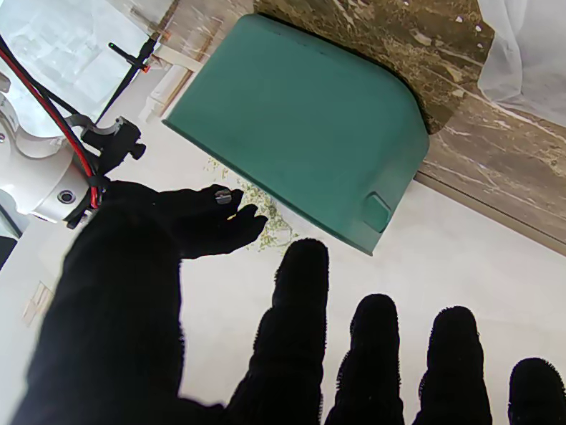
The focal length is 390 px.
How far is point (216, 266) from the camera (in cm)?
83.0
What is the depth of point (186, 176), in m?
0.900
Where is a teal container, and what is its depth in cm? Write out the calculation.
Location: (295, 111)
Endpoints: (265, 190), (353, 54)
Apparent span = √((353 - 265)² + (190 - 54)²) = 162 px
True span ≈ 14.1 cm
Depth = focal length × true span / apparent span = 390 × 14.1 / 162 = 33.9 cm
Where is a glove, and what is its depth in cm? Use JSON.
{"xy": [210, 228], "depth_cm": 43.4}
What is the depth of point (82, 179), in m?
0.350
